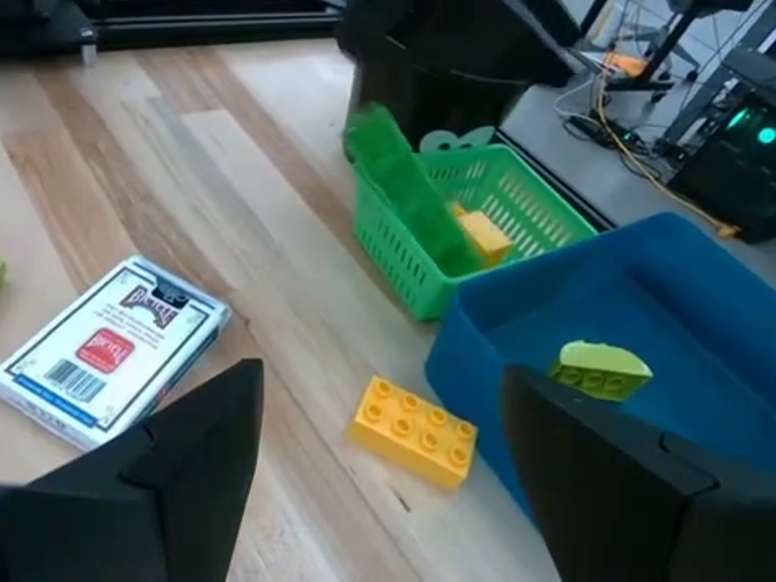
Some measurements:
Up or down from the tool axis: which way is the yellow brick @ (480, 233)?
Down
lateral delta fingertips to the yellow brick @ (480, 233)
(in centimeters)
Right: 9.4 cm
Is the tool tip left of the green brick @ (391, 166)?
Yes
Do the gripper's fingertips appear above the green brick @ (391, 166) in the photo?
No
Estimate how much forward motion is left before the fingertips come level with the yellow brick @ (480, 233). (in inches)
10.8 in
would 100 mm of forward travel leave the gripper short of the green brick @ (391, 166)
Yes
